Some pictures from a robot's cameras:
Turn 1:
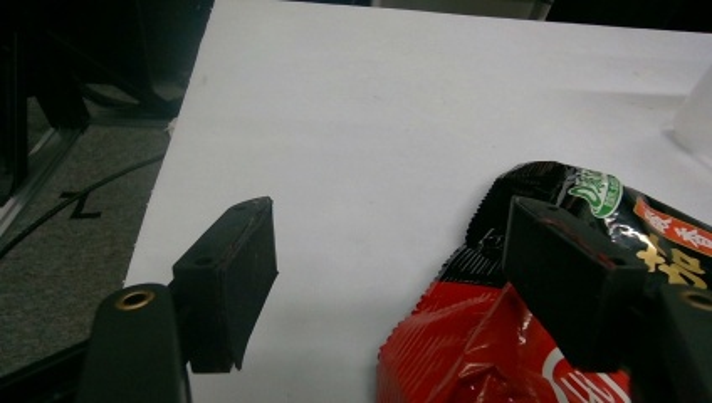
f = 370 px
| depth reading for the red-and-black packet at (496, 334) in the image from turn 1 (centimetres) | 9.5 |
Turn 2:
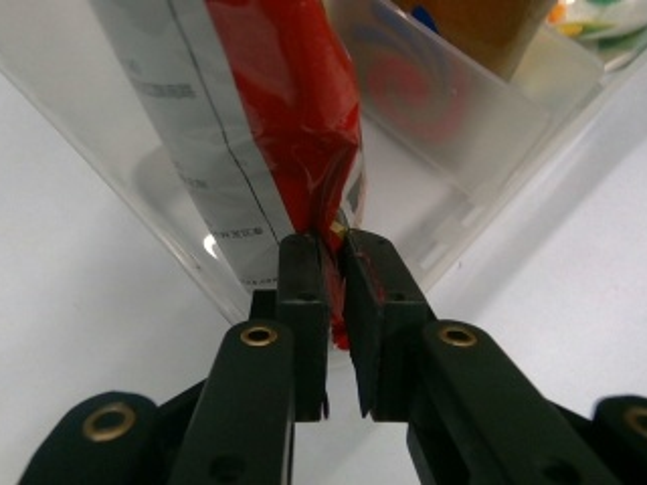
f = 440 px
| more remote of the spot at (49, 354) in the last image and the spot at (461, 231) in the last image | spot at (461, 231) in the last image |
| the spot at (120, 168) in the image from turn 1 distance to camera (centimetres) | 104.1 |
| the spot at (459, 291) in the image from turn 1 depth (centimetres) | 12.4 |
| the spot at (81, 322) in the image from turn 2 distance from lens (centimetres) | 17.0 |
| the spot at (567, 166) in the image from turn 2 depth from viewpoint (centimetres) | 21.3 |
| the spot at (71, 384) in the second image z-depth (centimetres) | 16.1 |
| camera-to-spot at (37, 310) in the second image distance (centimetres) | 17.0 |
